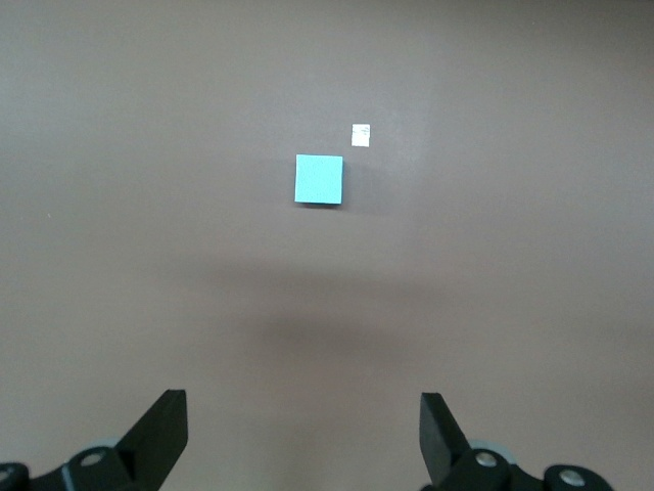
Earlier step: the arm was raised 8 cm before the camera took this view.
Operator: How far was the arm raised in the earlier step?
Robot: 8 cm
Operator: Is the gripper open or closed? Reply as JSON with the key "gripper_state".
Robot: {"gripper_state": "open"}
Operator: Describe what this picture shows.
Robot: A light blue block and a small white square sit on a plain greyish-brown surface, with two black gripper fingers reaching in from the bottom corners.
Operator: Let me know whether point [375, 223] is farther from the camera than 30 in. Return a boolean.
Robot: false
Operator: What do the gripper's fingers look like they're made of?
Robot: They look like black plastic or metal, with metal screws.
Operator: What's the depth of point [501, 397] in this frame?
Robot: approx. 23.9 in
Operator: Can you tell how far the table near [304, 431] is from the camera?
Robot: approx. 24.6 in
